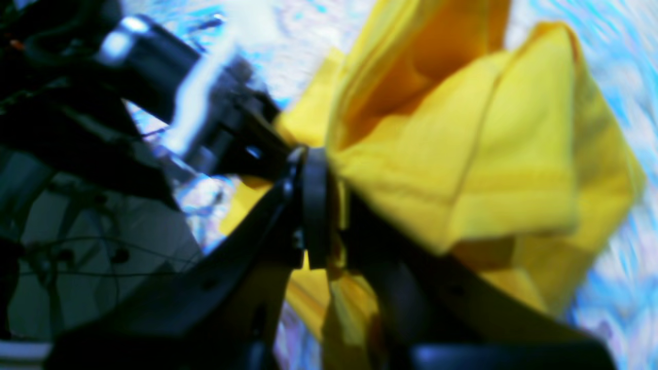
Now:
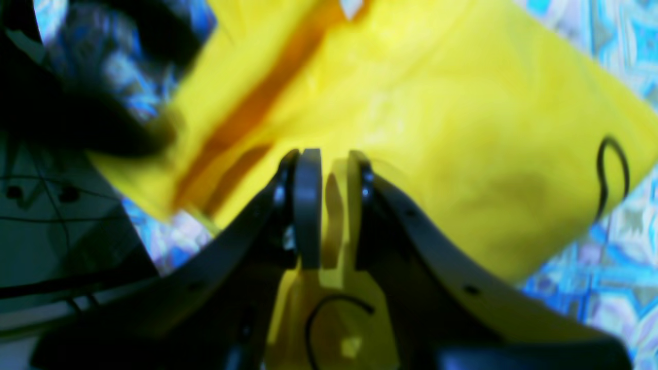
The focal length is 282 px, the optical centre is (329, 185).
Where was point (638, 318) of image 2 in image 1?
[622, 334]
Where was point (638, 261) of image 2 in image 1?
[613, 285]
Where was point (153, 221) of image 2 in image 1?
hidden
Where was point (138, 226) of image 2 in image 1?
hidden
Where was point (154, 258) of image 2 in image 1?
hidden
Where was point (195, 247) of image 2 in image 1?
hidden
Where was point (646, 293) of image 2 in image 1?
[624, 311]
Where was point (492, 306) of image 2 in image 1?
on the gripper
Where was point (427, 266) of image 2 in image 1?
on the gripper
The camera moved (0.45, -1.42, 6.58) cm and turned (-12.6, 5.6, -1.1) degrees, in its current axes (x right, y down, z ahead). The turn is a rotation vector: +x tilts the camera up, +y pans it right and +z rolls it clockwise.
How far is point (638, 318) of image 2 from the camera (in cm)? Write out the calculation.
Match in image 1: (622, 334)
Lens distortion: too large to triangulate
Depth by eye ≈ 14.5 cm
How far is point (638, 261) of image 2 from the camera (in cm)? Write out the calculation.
Match in image 1: (613, 285)
Lens distortion: too large to triangulate
Depth by eye ≈ 14.7 cm
